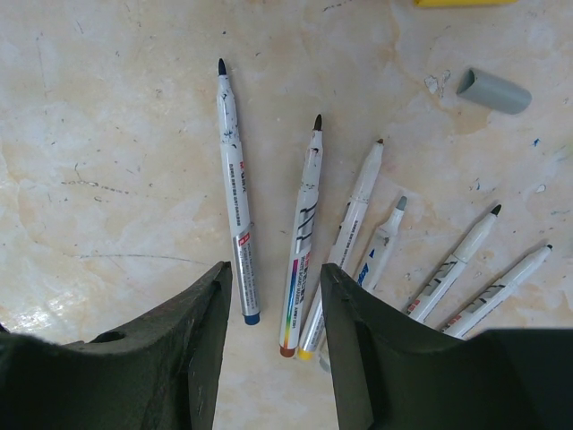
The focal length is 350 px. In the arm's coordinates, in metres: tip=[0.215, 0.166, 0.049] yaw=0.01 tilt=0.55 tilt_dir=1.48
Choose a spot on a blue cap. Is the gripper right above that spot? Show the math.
Blue cap: at (252, 320)
Where the gripper would land: (273, 232)
Error right in the picture ≈ -0.012 m
Error up in the picture ≈ -0.048 m
Picture right, in the arm's axes = (cos(yaw), sin(yaw)) = (cos(0.01), sin(0.01)) = (1.000, 0.010)
Picture up, in the arm's axes = (-sin(yaw), cos(yaw)) = (-0.010, 1.000)
Move = error right × picture right + error up × picture up = -0.012 × (1.000, 0.010) + (-0.048) × (-0.010, 1.000) = (-0.012, -0.048) m
Target = tip + move = (0.215, 0.166) + (-0.012, -0.048) = (0.203, 0.118) m
Distance to move = √((-0.012)² + (-0.048)²) = 0.049 m
Lined up (within 0.02 m)? 0.049 ≥ 0.02, so no
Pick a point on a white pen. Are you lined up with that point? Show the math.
White pen: at (231, 148)
Where the gripper would land: (273, 232)
Error right in the picture ≈ -0.020 m
Error up in the picture ≈ 0.045 m
Picture right, in the arm's axes = (cos(yaw), sin(yaw)) = (cos(0.01), sin(0.01)) = (1.000, 0.010)
Picture up, in the arm's axes = (-sin(yaw), cos(yaw)) = (-0.010, 1.000)
Move = error right × picture right + error up × picture up = -0.020 × (1.000, 0.010) + 0.045 × (-0.010, 1.000) = (-0.020, 0.045) m
Target = tip + move = (0.215, 0.166) + (-0.020, 0.045) = (0.195, 0.211) m
Distance to move = √((-0.020)² + 0.045²) = 0.049 m
Lined up (within 0.02 m)? 0.049 ≥ 0.02, so no
